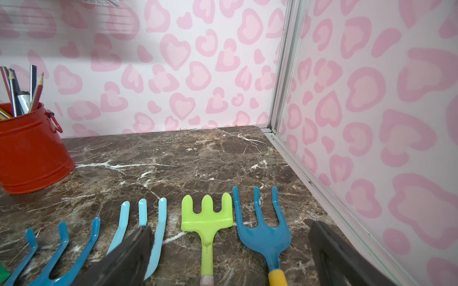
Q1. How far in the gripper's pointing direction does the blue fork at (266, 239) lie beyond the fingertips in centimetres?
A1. 7.2

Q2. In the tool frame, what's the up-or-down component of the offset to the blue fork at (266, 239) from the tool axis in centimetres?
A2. down by 10.8

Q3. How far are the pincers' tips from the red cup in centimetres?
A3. 35.7

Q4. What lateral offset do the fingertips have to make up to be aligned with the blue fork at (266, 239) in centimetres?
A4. right by 4.5

